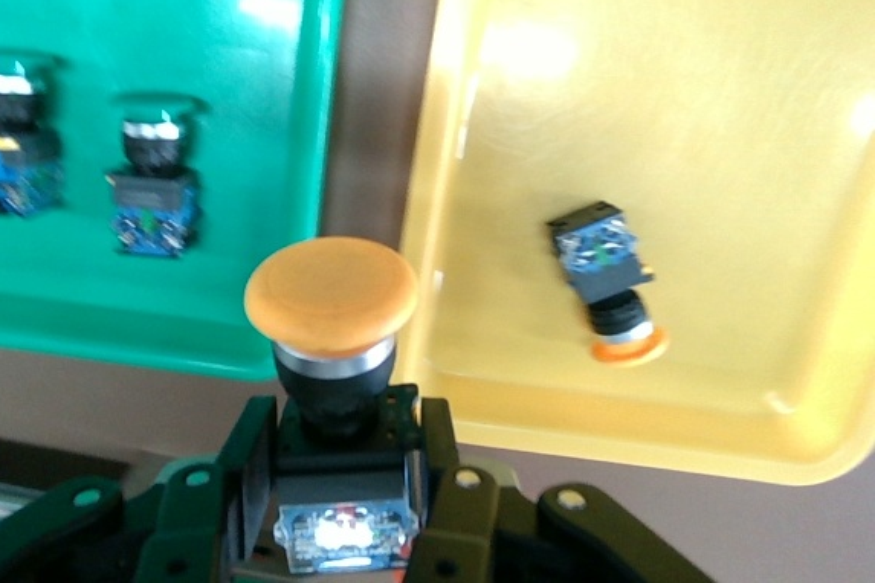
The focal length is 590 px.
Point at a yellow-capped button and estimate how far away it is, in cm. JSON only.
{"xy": [327, 296], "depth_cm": 12.9}
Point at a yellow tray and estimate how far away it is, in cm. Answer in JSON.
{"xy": [655, 34], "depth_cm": 28.6}
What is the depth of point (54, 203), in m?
0.314
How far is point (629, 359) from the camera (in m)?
0.296
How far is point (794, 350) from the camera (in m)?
0.327
